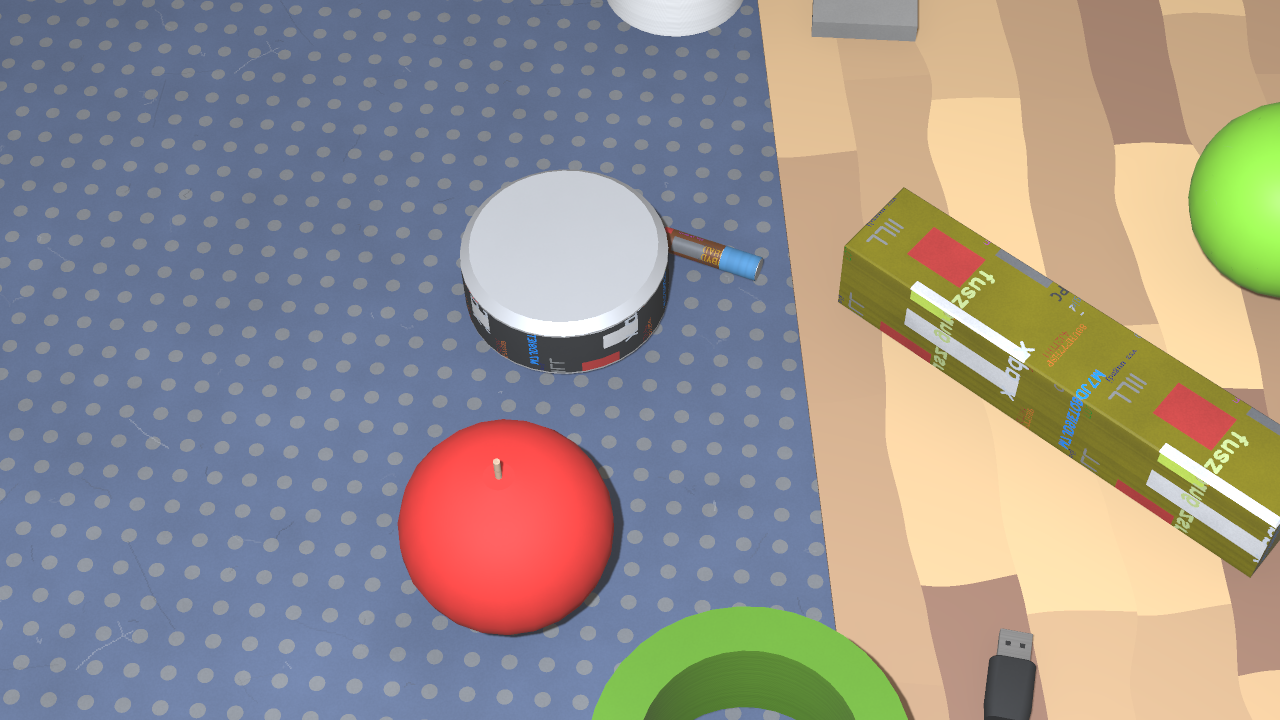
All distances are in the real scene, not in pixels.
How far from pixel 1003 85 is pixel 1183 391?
19.9 cm

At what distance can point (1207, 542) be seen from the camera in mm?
743

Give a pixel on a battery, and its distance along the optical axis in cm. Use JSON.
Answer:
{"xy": [713, 254], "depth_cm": 82.0}

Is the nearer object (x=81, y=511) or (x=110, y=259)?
(x=81, y=511)

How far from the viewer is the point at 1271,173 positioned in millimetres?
760

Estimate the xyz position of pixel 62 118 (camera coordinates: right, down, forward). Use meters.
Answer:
(-0.260, -0.109, 0.881)

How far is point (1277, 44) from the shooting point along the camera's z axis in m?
0.89

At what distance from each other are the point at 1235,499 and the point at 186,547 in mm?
397

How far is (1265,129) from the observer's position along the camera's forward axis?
0.77 meters

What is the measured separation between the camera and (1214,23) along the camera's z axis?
35.33 inches

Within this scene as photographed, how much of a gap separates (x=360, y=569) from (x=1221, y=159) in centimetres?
37.6

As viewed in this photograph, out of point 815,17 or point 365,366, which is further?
point 815,17

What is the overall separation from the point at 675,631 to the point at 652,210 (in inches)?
7.88

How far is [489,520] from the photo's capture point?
68.2cm

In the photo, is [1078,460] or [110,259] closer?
[1078,460]

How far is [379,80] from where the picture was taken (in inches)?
35.05

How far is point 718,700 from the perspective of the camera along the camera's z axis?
70.7 centimetres

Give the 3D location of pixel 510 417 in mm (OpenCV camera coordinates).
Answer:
(-52, 23, 788)

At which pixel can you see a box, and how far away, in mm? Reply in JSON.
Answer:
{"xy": [1071, 376], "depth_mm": 744}
